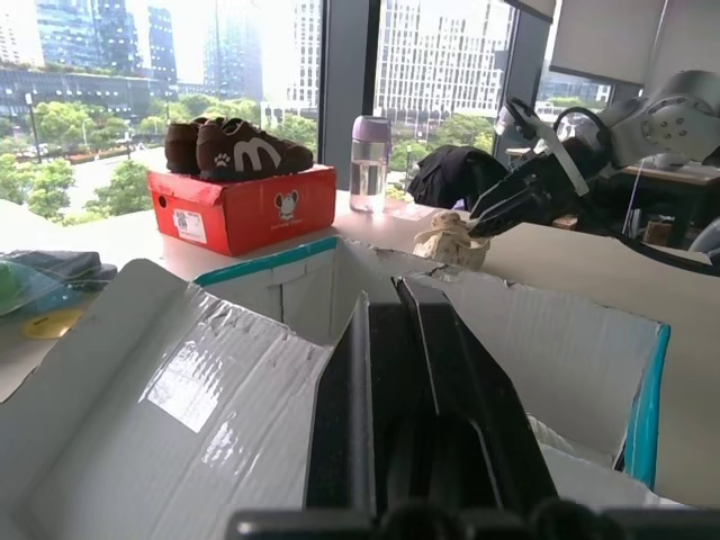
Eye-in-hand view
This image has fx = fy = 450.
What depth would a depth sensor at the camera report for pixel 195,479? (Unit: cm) 13.8
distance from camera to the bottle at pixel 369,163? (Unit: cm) 74.4
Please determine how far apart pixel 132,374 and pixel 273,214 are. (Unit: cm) 42.1
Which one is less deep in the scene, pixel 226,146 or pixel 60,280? pixel 60,280
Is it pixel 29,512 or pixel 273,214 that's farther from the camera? pixel 273,214
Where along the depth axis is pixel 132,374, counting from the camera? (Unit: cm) 16.6
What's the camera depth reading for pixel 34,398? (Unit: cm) 15.9
